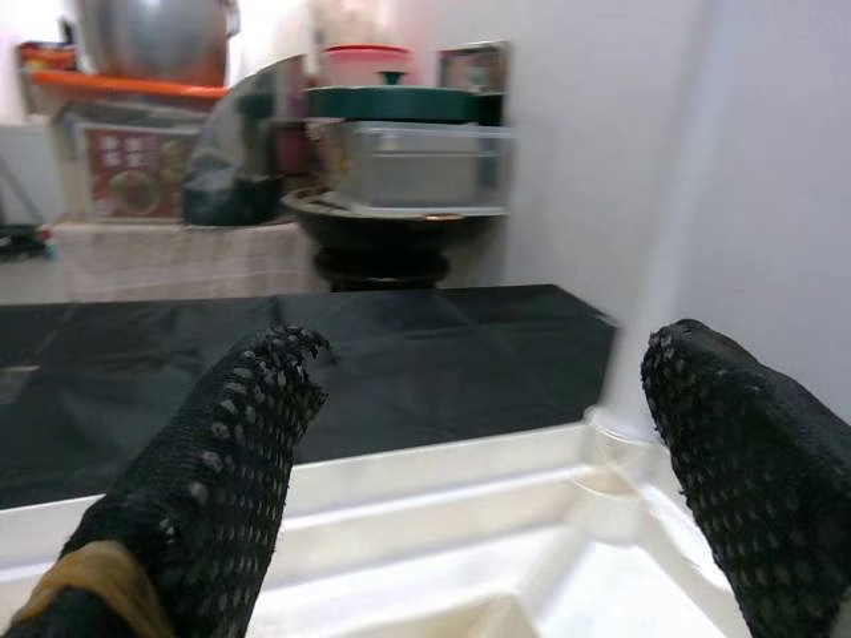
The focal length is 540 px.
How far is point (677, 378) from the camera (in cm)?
8.7
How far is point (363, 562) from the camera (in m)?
0.314
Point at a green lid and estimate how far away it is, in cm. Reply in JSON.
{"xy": [350, 103], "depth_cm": 88.2}
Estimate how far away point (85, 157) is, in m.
1.096
